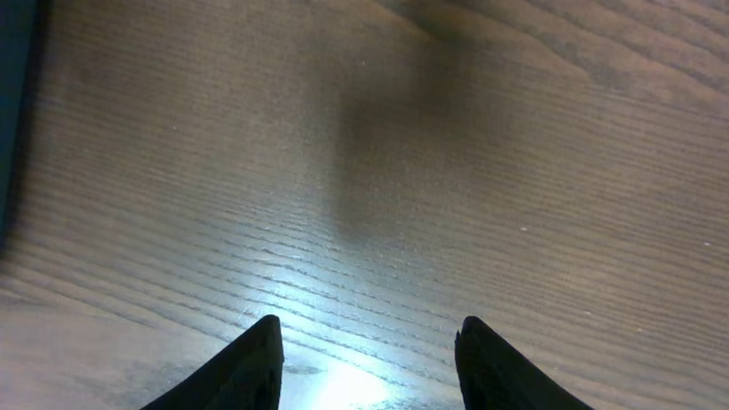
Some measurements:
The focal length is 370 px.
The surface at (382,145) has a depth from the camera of 189mm.
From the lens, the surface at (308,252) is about 191mm away.
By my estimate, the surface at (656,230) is 196mm from the camera.
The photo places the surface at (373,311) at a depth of 194mm.
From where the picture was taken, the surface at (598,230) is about 195mm away.
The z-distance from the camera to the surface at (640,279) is 198mm.
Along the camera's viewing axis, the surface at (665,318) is 199mm out.
